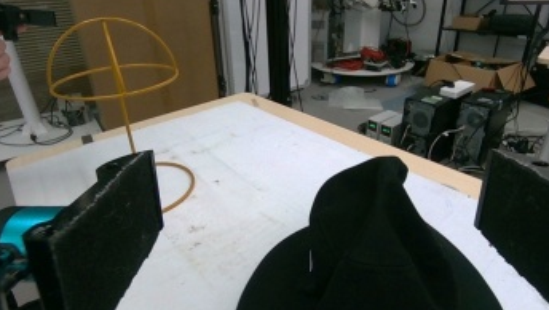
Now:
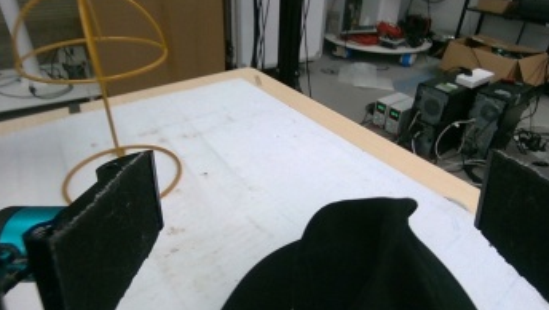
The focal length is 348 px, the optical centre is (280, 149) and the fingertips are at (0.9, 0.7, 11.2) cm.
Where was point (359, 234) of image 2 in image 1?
[362, 189]
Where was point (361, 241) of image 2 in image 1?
[363, 194]
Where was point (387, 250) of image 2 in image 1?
[383, 186]
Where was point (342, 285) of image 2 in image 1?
[351, 230]
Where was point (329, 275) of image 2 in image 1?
[339, 226]
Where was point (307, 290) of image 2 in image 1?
[322, 242]
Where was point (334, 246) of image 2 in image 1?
[341, 204]
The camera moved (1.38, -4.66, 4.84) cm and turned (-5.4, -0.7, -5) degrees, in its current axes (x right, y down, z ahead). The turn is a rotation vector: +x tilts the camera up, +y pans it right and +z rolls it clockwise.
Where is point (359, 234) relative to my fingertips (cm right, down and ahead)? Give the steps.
In image 1: (362, 189)
Lens distortion: small
With the camera's turn undone = (362, 189) rotated by (5.4, 0.7, 5) degrees = (364, 163)
Shift in y = 163 - 234 = -71 px
Pixels from centre = 163 - 149 = 14 px
Depth = (focal length * move down - pixels from centre * move ahead) / shift = (348 * (-4.66) - 14 * 4.84) / (-71) = (-1621.68 - 67.76) / (-71) = -1689.44 / (-71) = 23.8 cm
Right of the camera = (x - centre x) * depth / focal length = (359 - 280) * 23.8 / 348 = 5.4 cm
Down from the camera = (y - centre y) * depth / focal length = (234 - 149) * 23.8 / 348 = 5.8 cm
Offset = (right, down, depth) - fingertips = (5.4, 5.8, 23.8) - (0.9, 0.7, 11.2) = (4.5, 5.1, 12.6) cm
Would the fingertips close on that exact spot? no
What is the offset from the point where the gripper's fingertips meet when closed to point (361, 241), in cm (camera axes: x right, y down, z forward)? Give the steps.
In image 1: (363, 194)
Lens distortion: small
With the camera's turn undone = (363, 194) rotated by (5.4, 0.7, 5) degrees = (364, 168)
Shift in y = 168 - 241 = -73 px
Pixels from centre = 168 - 149 = 19 px
Depth = (focal length * move down - pixels from centre * move ahead) / shift = (348 * (-4.66) - 19 * 4.84) / (-73) = (-1621.68 - 91.96) / (-73) = -1713.64 / (-73) = 23.5 cm
Right of the camera = (x - centre x) * depth / focal length = (361 - 280) * 23.5 / 348 = 5.5 cm
Down from the camera = (y - centre y) * depth / focal length = (241 - 149) * 23.5 / 348 = 6.2 cm
Offset = (right, down, depth) - fingertips = (5.5, 6.2, 23.5) - (0.9, 0.7, 11.2) = (4.6, 5.5, 12.3) cm
Would the fingertips close on that exact spot? no
